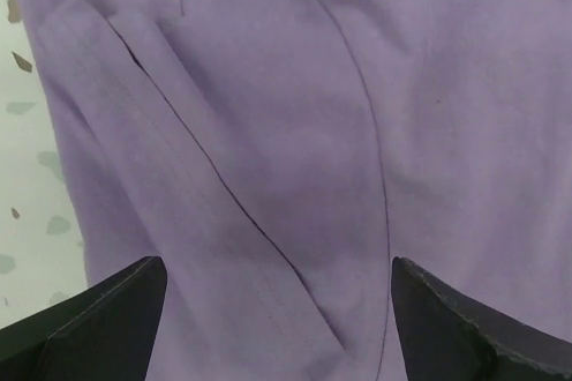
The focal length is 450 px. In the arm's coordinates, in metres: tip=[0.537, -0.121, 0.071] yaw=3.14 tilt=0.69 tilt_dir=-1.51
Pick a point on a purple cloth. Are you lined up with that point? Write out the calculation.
Purple cloth: at (356, 88)
Going straight down, the gripper lands at: (288, 226)
Error right in the picture ≈ 0.029 m
Error up in the picture ≈ 0.061 m
Picture right, in the arm's axes = (cos(yaw), sin(yaw)) = (cos(3.14), sin(3.14)) = (-1.000, 0.002)
Picture up, in the arm's axes = (-sin(yaw), cos(yaw)) = (-0.002, -1.000)
Move = error right × picture right + error up × picture up = 0.029 × (-1.000, 0.002) + 0.061 × (-0.002, -1.000) = (-0.029, -0.061) m
New position = tip + move = (0.537, -0.121) + (-0.029, -0.061) = (0.508, -0.182) m
Length of the move = √((-0.029)² + (-0.061)²) = 0.068 m
Lined up (within 0.02 m)? 0.068 ≥ 0.02, so no
